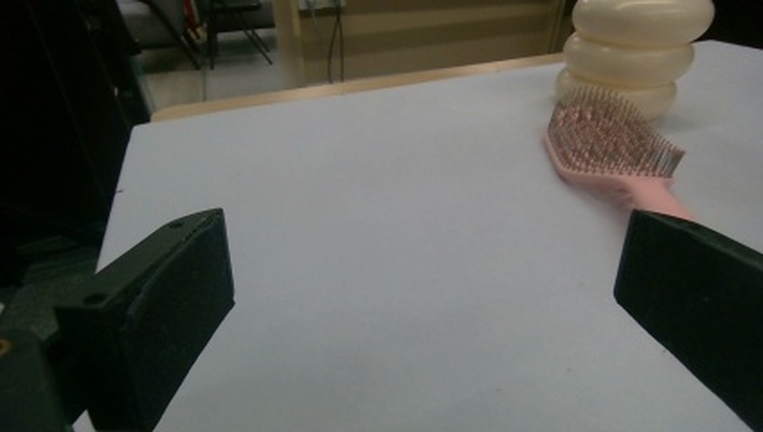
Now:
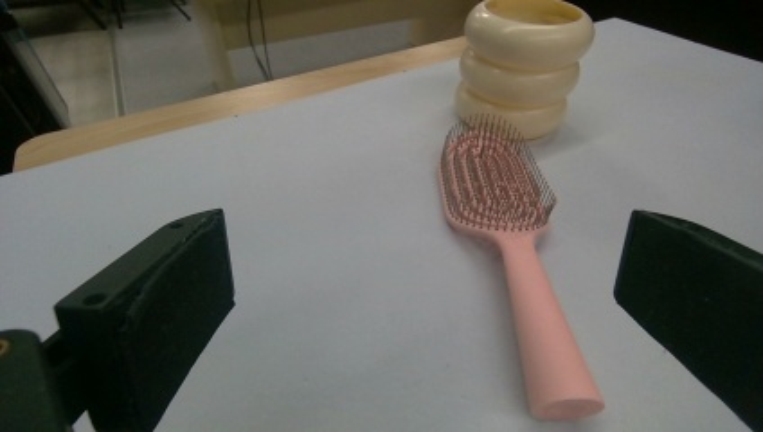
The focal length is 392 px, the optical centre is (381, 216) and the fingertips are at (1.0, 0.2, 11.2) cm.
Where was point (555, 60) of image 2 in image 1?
[670, 36]
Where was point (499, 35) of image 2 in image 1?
[611, 11]
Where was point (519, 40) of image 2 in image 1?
[633, 15]
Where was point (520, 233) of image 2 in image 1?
[648, 177]
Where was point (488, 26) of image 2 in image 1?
[600, 5]
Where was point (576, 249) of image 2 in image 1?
[705, 206]
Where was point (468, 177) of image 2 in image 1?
[580, 140]
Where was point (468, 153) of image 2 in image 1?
[577, 123]
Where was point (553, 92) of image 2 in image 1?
[665, 72]
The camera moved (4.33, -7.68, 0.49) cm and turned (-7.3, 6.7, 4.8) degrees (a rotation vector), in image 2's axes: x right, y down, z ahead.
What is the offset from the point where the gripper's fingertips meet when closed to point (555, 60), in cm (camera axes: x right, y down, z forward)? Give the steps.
Match in image 1: (670, 36)
Lens distortion: small
With the camera's turn undone = (670, 36) rotated by (7.3, -6.7, -4.8) degrees = (604, -34)
Disparity in y = -34 − 60 = -94 px
Pixels from centre = -34 − 216 = -250 px
Depth = (focal length × move down − pixels from centre × move ahead) ÷ disparity = (392 × (-7.68) − (-250) × 0.49) ÷ (-94) = (-3010.56 − (-122.5)) ÷ (-94) = -2888.06 ÷ (-94) = 30.7 cm
Right of the camera = (x − centre x) × depth ÷ focal length = (555 − 381) × 30.7 ÷ 392 = 13.6 cm
Down from the camera = (y − centre y) × depth ÷ focal length = (60 − 216) × 30.7 ÷ 392 = -12.2 cm
From the fingertips = (right, down, depth) − fingertips = (13.6, -12.2, 30.7) − (1.0, 0.2, 11.2) = (12.6, -12.4, 19.5) cm
Would the fingertips close on that exact spot? no
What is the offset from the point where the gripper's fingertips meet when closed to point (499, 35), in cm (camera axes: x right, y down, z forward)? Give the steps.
Match in image 1: (611, 11)
Lens distortion: small
With the camera's turn undone = (611, 11) rotated by (7.3, -6.7, -4.8) degrees = (549, -60)
Disparity in y = -60 − 35 = -95 px
Pixels from centre = -60 − 216 = -276 px
Depth = (focal length × move down − pixels from centre × move ahead) ÷ disparity = (392 × (-7.68) − (-276) × 0.49) ÷ (-95) = (-3010.56 − (-135.24)) ÷ (-95) = -2875.32 ÷ (-95) = 30.3 cm
Right of the camera = (x − centre x) × depth ÷ focal length = (499 − 381) × 30.3 ÷ 392 = 9.1 cm
Down from the camera = (y − centre y) × depth ÷ focal length = (35 − 216) × 30.3 ÷ 392 = -14.0 cm
From the fingertips = (right, down, depth) − fingertips = (9.1, -14.0, 30.3) − (1.0, 0.2, 11.2) = (8.1, -14.2, 19.1) cm
Would the fingertips close on that exact spot? no
